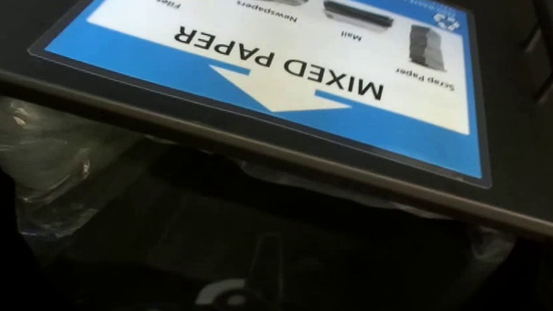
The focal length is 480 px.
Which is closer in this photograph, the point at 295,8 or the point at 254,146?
the point at 254,146

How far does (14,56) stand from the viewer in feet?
0.984

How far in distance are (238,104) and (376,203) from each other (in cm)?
11.1

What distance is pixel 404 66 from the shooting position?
0.367m

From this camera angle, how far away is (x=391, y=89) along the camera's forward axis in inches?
13.57

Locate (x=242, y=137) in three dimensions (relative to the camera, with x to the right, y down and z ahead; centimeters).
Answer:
(-2.0, -1.0, 29.1)

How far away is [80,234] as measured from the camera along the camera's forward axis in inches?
18.67

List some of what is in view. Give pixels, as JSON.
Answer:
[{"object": "clear liner", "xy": [52, 164]}]

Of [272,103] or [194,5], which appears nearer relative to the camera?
[272,103]

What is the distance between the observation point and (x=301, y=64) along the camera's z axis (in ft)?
1.132

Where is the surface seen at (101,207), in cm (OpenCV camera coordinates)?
(-16.6, 5.1, 47.6)

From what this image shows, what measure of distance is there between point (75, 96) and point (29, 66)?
0.104 ft

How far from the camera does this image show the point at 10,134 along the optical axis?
356 millimetres

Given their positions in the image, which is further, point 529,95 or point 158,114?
point 529,95

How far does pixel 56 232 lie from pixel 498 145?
373 mm

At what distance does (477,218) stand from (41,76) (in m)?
0.274

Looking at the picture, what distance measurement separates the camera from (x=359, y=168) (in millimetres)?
290

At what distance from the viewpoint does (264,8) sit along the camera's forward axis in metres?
0.384
